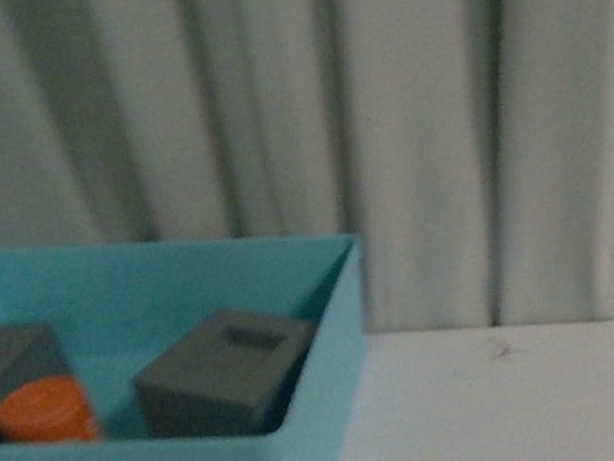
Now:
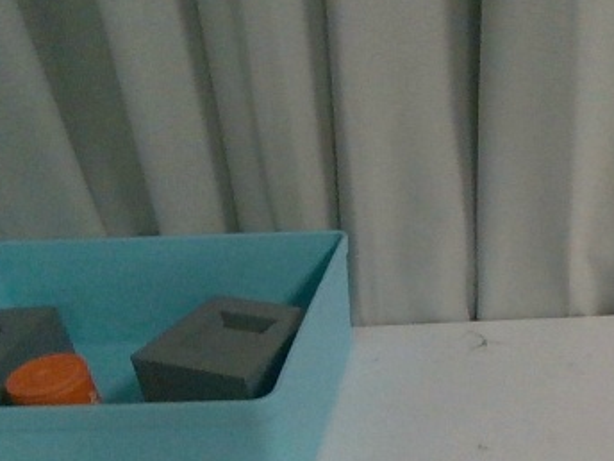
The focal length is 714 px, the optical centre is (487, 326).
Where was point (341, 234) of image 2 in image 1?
[353, 239]
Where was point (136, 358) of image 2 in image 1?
[135, 382]
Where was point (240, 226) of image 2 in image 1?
[243, 226]
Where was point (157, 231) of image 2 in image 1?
[156, 233]
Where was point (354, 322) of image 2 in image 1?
[367, 329]
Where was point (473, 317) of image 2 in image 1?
[494, 321]
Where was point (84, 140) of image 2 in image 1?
[77, 141]
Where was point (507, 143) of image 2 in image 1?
[531, 141]
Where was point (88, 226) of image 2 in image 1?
[84, 232]
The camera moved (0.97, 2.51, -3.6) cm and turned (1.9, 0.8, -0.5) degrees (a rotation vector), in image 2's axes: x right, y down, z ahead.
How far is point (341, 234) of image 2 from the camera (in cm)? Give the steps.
Same point in image 1: (353, 239)
Lens distortion: small
With the camera's turn undone = (353, 239) rotated by (-1.9, -0.8, 0.5) degrees = (344, 262)
Disparity in y = 262 - 234 = 28 px
Pixels from centre = 262 - 326 = -64 px
Depth = (focal length * move down - pixels from centre * move ahead) / disparity = (714 * 2.51 - (-64) * (-3.6)) / 28 = (1792.14 - 230.4) / 28 = 1561.74 / 28 = 55.8 cm
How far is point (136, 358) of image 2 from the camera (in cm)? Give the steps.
Same point in image 1: (135, 382)
Lens distortion: small
With the camera's turn undone = (135, 382) rotated by (-1.9, -0.8, 0.5) degrees = (121, 403)
Disparity in y = 403 - 358 = 45 px
Pixels from centre = 403 - 326 = 77 px
Depth = (focal length * move down - pixels from centre * move ahead) / disparity = (714 * 2.51 - 77 * (-3.6)) / 45 = (1792.14 - (-277.2)) / 45 = 2069.34 / 45 = 46.0 cm
